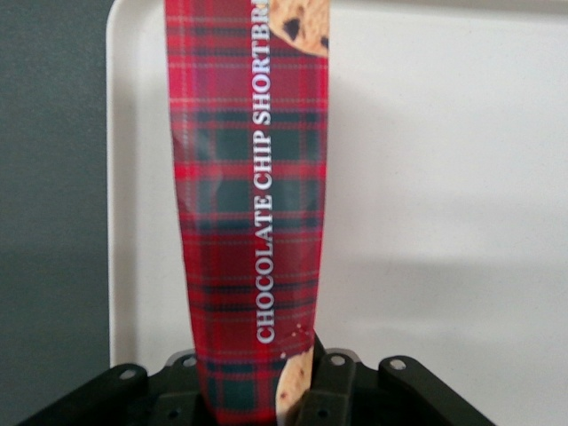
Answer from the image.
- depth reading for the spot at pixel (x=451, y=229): 19.0 cm
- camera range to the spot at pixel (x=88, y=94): 17.3 cm
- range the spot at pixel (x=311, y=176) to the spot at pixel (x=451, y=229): 13.8 cm
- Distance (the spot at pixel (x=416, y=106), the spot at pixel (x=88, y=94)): 17.0 cm
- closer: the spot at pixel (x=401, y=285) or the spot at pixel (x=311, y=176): the spot at pixel (x=311, y=176)
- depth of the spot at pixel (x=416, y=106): 18.2 cm
